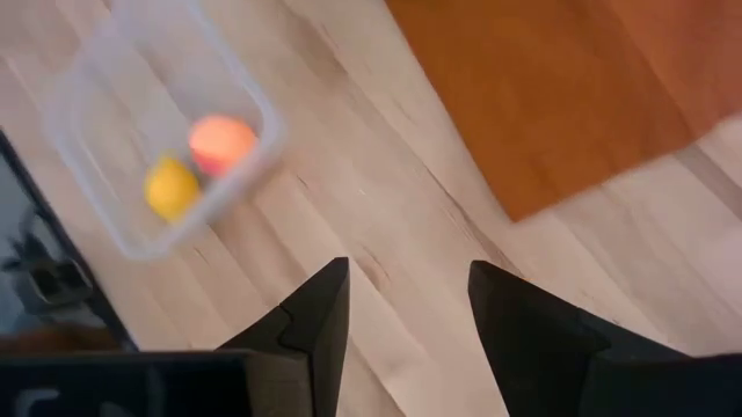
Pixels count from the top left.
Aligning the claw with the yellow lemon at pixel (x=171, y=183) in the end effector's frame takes 175 mm to the left and 32 mm down.
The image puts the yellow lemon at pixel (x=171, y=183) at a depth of 313 mm.
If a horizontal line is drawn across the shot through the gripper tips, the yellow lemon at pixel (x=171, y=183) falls above it.
